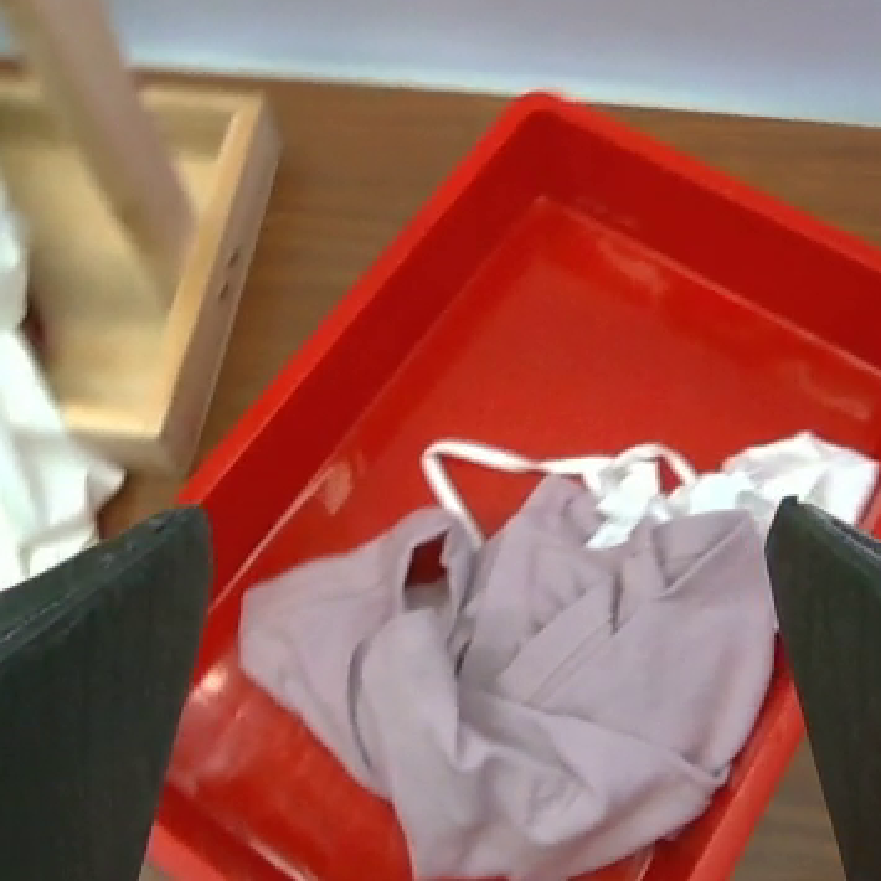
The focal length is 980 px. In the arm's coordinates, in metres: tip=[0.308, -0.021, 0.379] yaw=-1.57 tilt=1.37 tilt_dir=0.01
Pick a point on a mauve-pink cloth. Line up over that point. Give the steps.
Mauve-pink cloth: at (552, 706)
Spot straight below the gripper: (516, 781)
Gap right in the image ≈ 0.016 m
Gap up in the image ≈ 0.031 m
Image right, in the arm's axes = (cos(yaw), sin(yaw)) = (cos(-1.57), sin(-1.57)) = (0.001, -1.000)
Image up, in the arm's axes = (-sin(yaw), cos(yaw)) = (1.000, 0.001)
Move = gap right × image right + gap up × image up = 0.016 × (0.001, -1.000) + 0.031 × (1.000, 0.001) = (0.031, -0.016) m
Target = tip + move = (0.308, -0.021) + (0.031, -0.016) = (0.339, -0.037) m
Length of the move = √(0.031² + (-0.016)²) = 0.035 m
Lined up already (within 0.02 m)? 0.035 ≥ 0.02, so no
